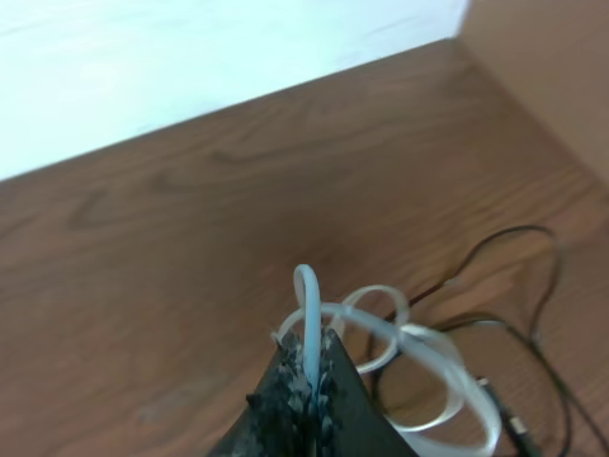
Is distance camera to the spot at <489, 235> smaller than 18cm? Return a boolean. false
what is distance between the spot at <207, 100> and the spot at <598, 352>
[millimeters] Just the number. 481
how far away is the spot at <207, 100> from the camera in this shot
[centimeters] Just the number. 49.6
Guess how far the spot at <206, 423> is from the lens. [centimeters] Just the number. 33.4
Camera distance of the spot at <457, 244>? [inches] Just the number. 16.7
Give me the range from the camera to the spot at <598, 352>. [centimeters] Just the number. 37.0
